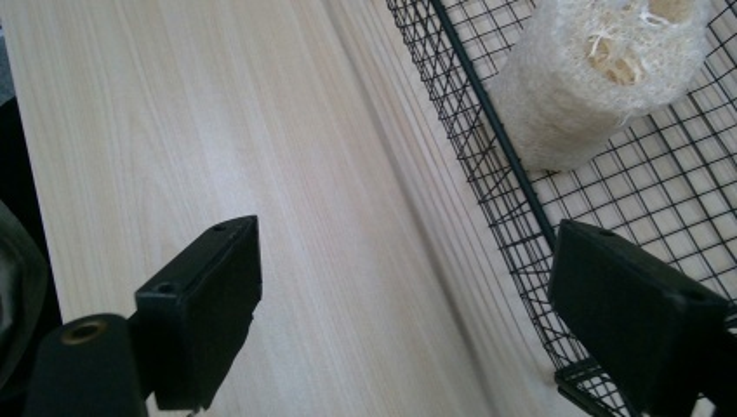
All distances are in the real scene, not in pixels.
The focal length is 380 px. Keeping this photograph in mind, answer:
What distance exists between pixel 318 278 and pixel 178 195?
99mm

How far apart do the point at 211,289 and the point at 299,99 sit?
0.177 metres

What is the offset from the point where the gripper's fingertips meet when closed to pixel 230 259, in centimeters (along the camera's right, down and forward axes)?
(-3.8, 0.4, -3.4)

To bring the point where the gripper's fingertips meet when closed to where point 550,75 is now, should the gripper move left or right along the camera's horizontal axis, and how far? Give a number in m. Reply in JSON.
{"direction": "right", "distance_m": 0.057}

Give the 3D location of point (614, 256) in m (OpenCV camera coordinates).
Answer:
(0.049, 0.010, 0.075)

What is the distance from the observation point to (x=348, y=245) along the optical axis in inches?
8.24

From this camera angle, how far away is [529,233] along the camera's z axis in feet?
0.661

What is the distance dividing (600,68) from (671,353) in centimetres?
11.1

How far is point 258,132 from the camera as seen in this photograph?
0.744ft

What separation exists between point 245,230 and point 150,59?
0.216 metres

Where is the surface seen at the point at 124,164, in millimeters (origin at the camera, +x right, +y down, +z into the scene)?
(-149, -27, 230)

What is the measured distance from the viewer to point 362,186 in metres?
0.215

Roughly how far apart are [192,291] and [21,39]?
306 mm

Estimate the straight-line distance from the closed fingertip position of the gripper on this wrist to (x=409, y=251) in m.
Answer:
0.096

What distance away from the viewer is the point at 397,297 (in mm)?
202

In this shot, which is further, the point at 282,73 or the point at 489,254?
the point at 282,73

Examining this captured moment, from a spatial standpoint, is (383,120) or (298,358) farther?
(383,120)

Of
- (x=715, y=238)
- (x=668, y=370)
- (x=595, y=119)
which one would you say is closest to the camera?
(x=668, y=370)

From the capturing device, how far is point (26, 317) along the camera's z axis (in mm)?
309

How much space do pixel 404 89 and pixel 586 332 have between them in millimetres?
174

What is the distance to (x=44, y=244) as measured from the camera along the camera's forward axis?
33.5 centimetres

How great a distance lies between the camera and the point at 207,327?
2.74 inches

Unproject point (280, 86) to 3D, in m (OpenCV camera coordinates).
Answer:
(-0.053, -0.075, 0.231)

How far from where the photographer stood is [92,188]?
8.99 inches

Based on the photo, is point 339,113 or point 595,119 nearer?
point 595,119

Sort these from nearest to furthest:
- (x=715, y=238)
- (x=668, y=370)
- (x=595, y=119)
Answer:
1. (x=668, y=370)
2. (x=595, y=119)
3. (x=715, y=238)

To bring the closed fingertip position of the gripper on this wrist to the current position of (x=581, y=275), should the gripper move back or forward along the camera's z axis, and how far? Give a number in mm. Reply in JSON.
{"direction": "back", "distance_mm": 28}
